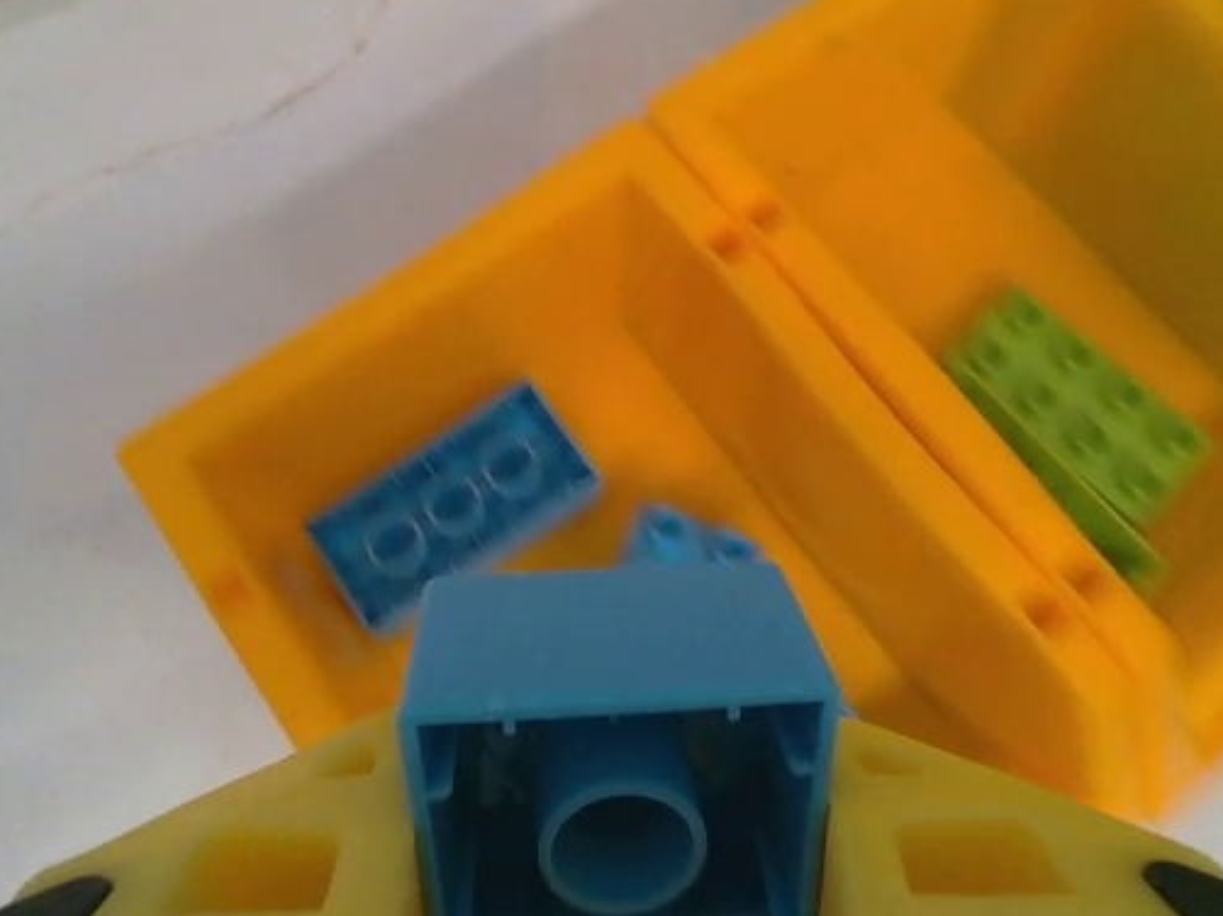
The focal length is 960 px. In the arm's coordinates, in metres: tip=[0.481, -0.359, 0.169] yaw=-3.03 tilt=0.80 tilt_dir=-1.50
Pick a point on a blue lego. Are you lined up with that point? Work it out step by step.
Blue lego: pixel (617, 732)
Where the gripper would land if it went straight down: (626, 769)
Error right in the picture ~ -0.001 m
Error up in the picture ~ 0.003 m
Picture right, in the arm's axes = (cos(yaw), sin(yaw)) = (cos(-3.03), sin(-3.03)) = (-0.994, -0.111)
Picture up, in the arm's axes = (-sin(yaw), cos(yaw)) = (0.111, -0.994)
Move = error right * picture right + error up * picture up = -0.001 * (-0.994, -0.111) + 0.003 * (0.111, -0.994) = (0.001, -0.003) m
Goal = tip + move = (0.481, -0.359) + (0.001, -0.003) = (0.482, -0.362) m
Distance to move = sqrt(0.001**2 + (-0.003)**2) = 0.003 m
Lined up (within 0.02 m)? 0.003 < 0.02, so yes
